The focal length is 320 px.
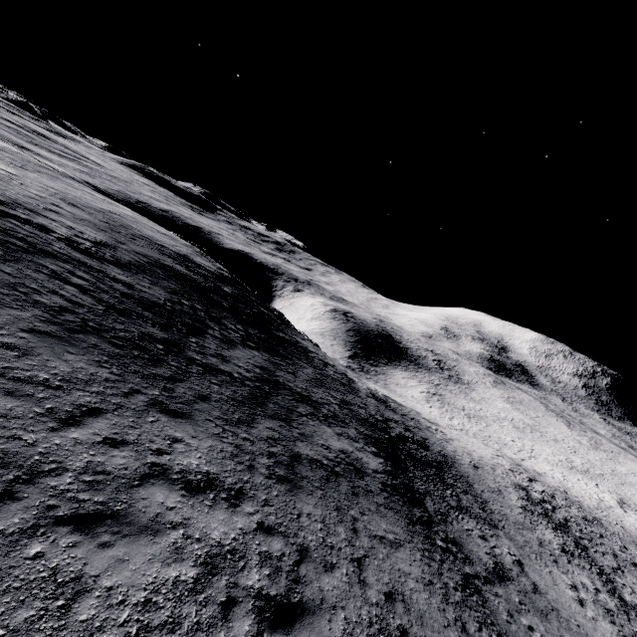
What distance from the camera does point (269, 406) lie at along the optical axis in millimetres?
14422

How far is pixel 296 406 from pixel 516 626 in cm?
1193

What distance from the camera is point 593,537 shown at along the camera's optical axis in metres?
28.7

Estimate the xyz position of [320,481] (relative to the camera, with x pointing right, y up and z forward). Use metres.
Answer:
(0.09, -6.08, 11.89)

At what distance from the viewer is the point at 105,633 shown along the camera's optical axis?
4344 millimetres

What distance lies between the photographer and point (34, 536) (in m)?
4.81

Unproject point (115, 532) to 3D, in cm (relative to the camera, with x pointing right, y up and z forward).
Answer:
(-356, -377, 561)

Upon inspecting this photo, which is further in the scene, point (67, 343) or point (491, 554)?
point (491, 554)

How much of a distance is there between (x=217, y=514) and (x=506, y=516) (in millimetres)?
24744

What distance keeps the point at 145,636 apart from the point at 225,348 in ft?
41.9

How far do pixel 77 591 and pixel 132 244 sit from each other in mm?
20972

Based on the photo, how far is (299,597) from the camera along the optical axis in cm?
685

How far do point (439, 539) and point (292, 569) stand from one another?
9.97 meters

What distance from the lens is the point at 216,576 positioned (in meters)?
6.05

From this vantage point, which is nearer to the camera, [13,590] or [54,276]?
[13,590]

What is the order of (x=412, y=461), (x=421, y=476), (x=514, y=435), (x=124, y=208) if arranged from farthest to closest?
(x=514, y=435), (x=124, y=208), (x=412, y=461), (x=421, y=476)

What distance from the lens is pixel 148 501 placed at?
6547 millimetres

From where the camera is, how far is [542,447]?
62594 millimetres

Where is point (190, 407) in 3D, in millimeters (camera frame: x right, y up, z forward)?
(-4185, -2915, 10422)

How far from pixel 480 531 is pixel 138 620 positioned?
19.7m

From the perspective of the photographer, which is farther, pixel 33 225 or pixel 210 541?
pixel 33 225

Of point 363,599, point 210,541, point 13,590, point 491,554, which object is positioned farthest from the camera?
point 491,554

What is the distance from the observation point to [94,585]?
15.6 feet
